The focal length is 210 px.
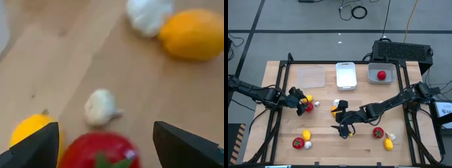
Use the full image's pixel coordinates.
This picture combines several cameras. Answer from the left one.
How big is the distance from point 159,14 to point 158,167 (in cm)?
16.8

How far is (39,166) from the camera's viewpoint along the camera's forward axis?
0.239ft

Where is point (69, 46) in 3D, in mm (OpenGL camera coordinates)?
(-52, 46, -255)

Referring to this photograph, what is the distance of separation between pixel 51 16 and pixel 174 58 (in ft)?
0.539

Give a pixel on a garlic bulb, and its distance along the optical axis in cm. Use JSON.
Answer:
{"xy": [100, 107], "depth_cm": 20.0}

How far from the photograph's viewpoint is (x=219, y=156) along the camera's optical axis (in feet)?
0.233

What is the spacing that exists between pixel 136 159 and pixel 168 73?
5.36 inches

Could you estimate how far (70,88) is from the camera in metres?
0.232

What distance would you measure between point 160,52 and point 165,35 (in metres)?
0.025

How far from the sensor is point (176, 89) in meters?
0.254

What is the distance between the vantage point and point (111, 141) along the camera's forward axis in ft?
0.516

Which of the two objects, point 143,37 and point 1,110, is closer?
point 1,110

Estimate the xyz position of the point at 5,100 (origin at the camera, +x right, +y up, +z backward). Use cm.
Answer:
(-11.4, -1.7, -21.3)

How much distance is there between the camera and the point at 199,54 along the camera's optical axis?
252 millimetres

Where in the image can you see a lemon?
(32, 131)

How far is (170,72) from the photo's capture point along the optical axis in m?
0.262

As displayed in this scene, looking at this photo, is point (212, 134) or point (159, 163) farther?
point (212, 134)

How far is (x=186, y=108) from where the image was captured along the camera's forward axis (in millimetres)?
245

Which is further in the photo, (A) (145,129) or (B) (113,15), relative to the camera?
(B) (113,15)
